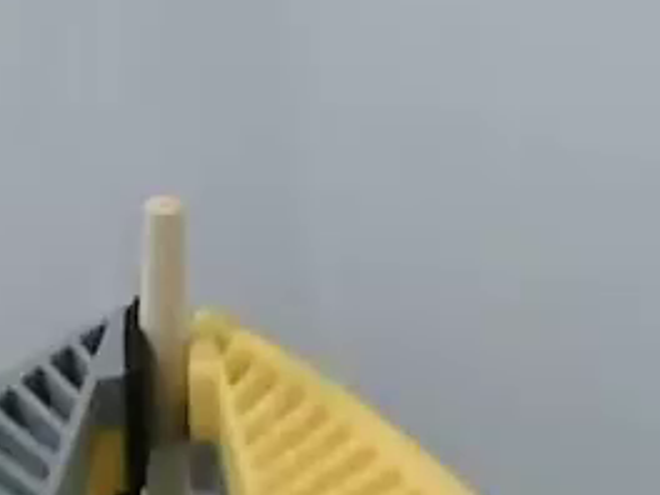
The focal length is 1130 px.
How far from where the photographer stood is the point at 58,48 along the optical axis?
1661mm

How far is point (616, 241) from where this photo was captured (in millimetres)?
1051

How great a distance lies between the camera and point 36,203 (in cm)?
168.4

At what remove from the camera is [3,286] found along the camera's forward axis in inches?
66.30

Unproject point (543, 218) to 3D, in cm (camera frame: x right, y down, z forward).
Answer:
(20.2, -2.9, 111.3)

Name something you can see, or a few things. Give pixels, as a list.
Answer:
- wooden chopstick (161, 293)

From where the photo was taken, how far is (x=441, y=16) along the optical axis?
1172 mm

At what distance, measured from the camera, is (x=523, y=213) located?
1133mm

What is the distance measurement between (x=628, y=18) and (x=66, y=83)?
0.942m

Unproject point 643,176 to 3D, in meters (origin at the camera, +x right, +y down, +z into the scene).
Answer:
(0.268, -0.063, 1.012)

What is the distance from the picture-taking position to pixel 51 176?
168.3 centimetres

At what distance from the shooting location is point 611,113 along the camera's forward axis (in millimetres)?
1022
